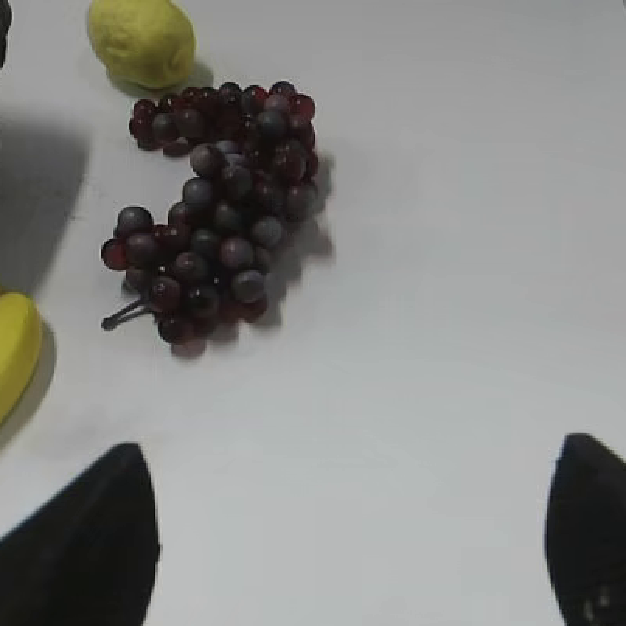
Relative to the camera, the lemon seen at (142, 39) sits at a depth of 468 mm.
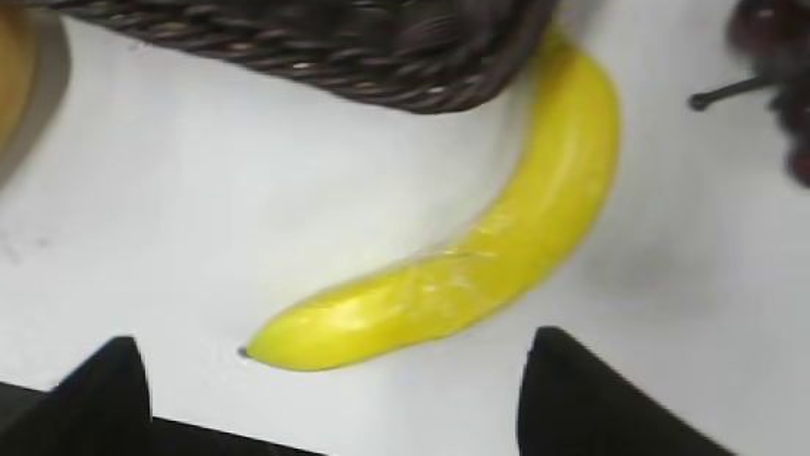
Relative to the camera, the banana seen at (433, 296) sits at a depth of 274 mm.
